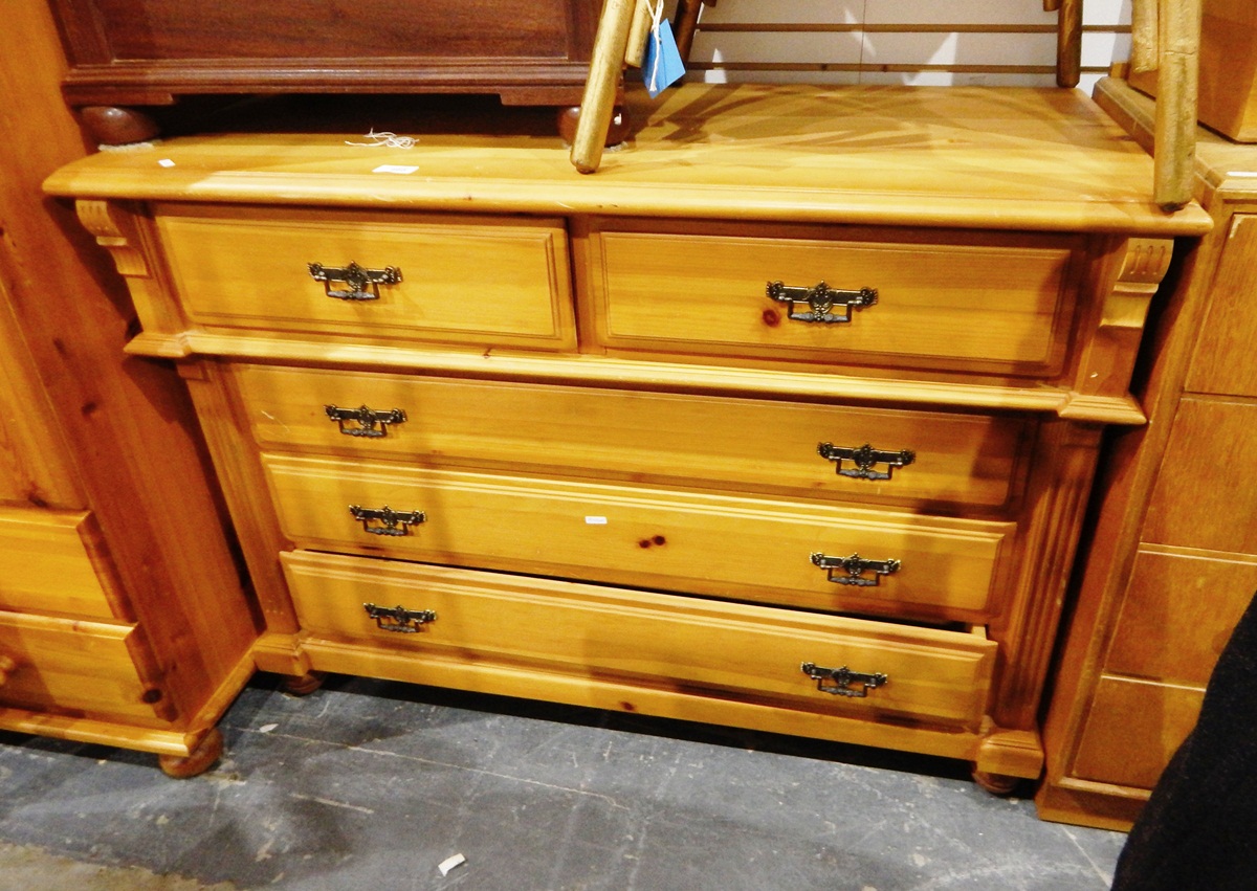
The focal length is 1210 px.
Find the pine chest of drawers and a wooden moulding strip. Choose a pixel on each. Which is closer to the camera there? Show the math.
Pine chest of drawers: at (664, 395), depth: about 141.2 cm
Wooden moulding strip: at (635, 700), depth: about 166.4 cm
Comparison: 141.2 < 166.4
Closer to the camera: pine chest of drawers
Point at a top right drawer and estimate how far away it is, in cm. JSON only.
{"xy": [837, 295], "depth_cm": 129.1}
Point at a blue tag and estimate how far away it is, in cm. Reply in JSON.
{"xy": [661, 61], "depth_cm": 132.4}
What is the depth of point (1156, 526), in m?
1.327
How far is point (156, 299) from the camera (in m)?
1.479
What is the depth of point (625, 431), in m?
1.450
